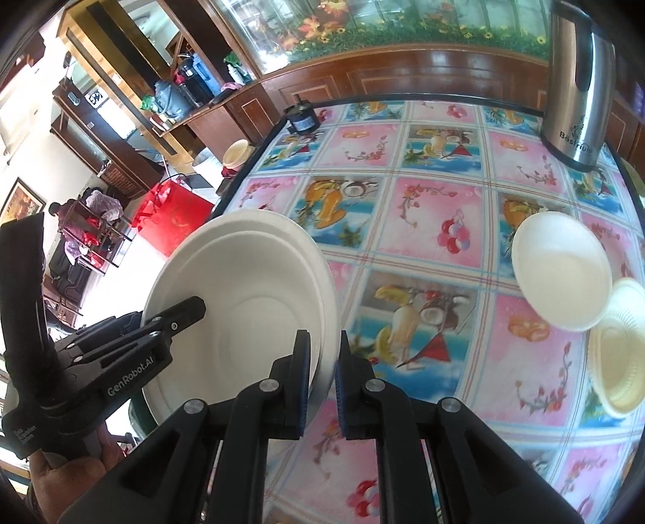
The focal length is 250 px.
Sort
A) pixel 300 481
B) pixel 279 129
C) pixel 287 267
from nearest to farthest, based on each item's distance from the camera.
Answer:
pixel 287 267, pixel 300 481, pixel 279 129

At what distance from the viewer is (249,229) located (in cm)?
14.5

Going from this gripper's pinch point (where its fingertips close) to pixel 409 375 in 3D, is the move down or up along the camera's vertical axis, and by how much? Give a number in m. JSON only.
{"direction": "down", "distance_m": 0.060}

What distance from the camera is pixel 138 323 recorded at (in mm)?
145

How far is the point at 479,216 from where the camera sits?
0.819ft

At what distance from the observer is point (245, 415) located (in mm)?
62

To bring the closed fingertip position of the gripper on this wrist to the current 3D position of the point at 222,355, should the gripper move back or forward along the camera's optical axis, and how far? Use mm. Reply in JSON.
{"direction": "forward", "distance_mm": 40}

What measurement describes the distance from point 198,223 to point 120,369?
0.686 meters

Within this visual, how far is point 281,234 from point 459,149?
33.7 cm

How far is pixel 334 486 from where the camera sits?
0.177m

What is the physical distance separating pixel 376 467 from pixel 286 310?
176 mm

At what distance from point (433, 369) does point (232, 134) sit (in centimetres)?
157.5

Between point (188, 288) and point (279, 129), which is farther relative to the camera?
point (279, 129)

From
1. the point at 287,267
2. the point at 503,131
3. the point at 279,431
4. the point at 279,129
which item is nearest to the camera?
the point at 279,431

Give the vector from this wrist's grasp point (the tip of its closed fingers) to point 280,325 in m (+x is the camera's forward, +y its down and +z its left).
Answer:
(0.033, -0.001, 0.028)

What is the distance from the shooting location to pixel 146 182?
2806 millimetres

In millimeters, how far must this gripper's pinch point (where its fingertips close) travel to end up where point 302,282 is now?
35

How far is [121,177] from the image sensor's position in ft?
8.863

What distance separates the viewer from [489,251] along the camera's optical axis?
0.227 metres

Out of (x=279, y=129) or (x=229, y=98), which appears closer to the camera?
(x=279, y=129)

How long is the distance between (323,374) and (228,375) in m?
0.101

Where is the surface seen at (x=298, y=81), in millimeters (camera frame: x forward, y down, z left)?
(998, -987, 114)

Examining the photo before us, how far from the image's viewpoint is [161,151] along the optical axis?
1759 mm

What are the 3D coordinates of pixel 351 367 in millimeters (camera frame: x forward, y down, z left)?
(89, 36, -12)

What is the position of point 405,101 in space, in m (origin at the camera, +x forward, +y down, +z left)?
(0.402, -0.353, -0.176)

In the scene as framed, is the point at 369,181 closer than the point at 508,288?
No

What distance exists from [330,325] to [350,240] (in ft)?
0.688
